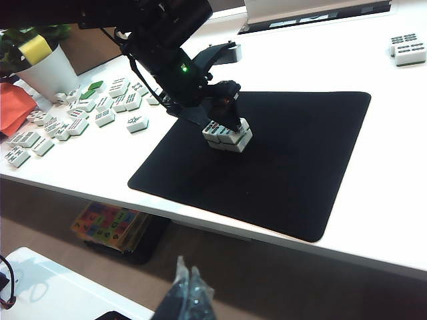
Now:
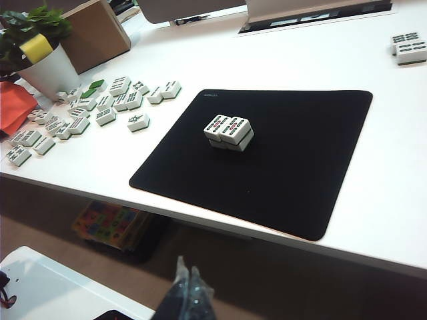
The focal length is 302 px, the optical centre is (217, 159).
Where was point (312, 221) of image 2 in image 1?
[311, 221]
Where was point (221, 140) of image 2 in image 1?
[220, 141]
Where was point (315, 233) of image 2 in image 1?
[313, 234]
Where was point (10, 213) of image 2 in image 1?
[9, 214]
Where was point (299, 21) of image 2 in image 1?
[298, 22]
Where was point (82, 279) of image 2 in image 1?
[81, 280]
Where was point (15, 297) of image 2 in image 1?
[14, 297]
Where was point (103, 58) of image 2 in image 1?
[103, 59]
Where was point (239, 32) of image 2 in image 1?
[238, 33]
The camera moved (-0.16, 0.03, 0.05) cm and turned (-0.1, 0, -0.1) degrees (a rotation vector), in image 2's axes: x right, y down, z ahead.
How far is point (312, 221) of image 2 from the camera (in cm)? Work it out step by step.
Same point in image 1: (311, 221)
Lens distortion: small
Without the rotation = (311, 221) rotated by (0.1, 0, 0.1) degrees = (311, 221)
Disparity in x = 311 - 312 = -1 px, too small to triangulate
Depth by eye: about 38.4 cm
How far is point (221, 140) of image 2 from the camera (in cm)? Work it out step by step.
Same point in image 1: (220, 141)
Lens distortion: small
Without the rotation = (220, 141) rotated by (0.1, 0, 0.1) degrees = (220, 140)
Disparity in x = 220 - 221 = -1 px, too small to triangulate
Depth by eye: about 51.6 cm
